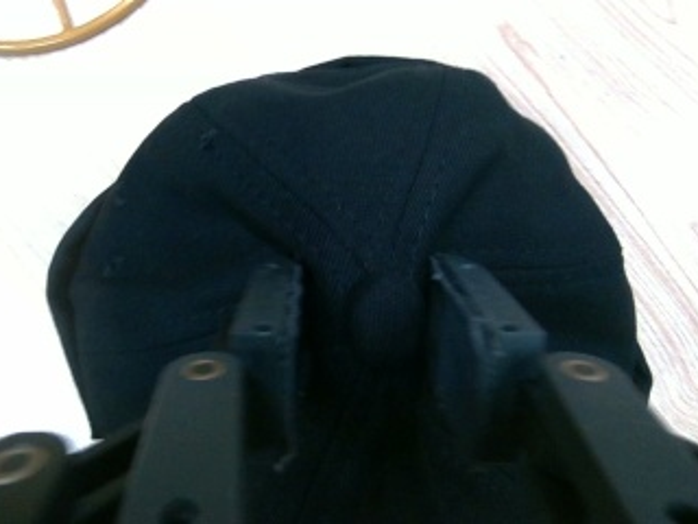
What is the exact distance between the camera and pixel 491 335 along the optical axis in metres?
0.076

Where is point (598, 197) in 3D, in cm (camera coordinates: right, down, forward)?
(10.5, -2.7, 20.5)

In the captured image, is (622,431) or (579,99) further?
(579,99)

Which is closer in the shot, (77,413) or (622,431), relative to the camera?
(622,431)

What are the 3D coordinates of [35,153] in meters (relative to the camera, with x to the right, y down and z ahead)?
(-0.131, -0.045, 0.192)

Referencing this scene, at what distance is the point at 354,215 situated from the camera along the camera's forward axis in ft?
0.358

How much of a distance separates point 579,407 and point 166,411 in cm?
5.3

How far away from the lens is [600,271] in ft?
0.417

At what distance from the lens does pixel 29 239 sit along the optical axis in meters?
0.190

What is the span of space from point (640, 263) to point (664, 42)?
9.6cm

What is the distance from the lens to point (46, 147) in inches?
7.56

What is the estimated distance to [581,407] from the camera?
0.205 feet

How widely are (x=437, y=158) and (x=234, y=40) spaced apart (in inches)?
4.95

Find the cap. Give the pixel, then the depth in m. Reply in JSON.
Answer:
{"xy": [345, 164], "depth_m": 0.116}

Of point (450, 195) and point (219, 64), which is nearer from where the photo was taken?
point (450, 195)

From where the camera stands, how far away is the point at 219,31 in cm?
19.8

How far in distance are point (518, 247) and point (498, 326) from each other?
2.07 inches

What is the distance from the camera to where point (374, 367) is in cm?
9.7
